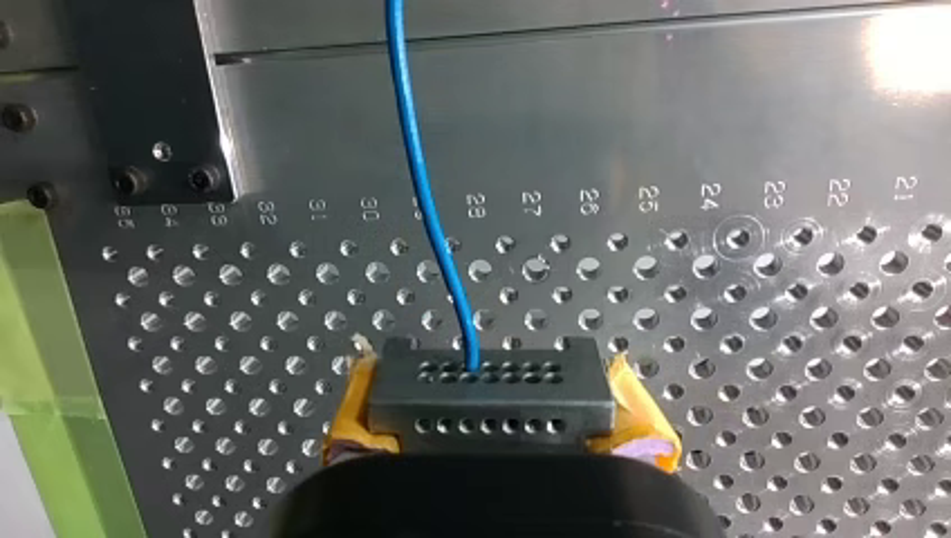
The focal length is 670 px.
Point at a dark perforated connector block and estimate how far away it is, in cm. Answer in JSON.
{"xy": [532, 404], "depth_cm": 10.9}
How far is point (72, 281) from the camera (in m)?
0.280
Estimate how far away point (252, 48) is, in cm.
23.3
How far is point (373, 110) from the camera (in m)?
0.234
